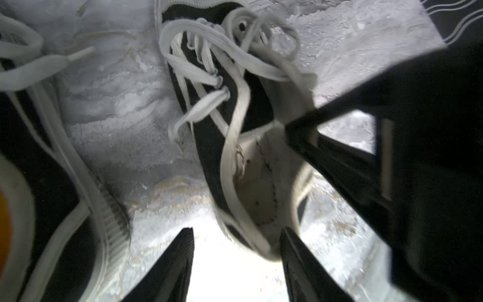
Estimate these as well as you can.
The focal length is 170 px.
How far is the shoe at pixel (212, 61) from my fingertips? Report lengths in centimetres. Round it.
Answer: 11
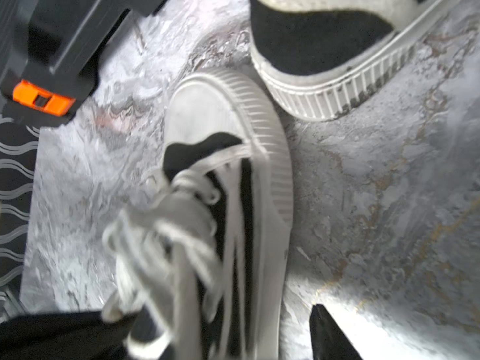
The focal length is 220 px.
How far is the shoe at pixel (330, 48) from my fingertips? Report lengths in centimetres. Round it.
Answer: 11
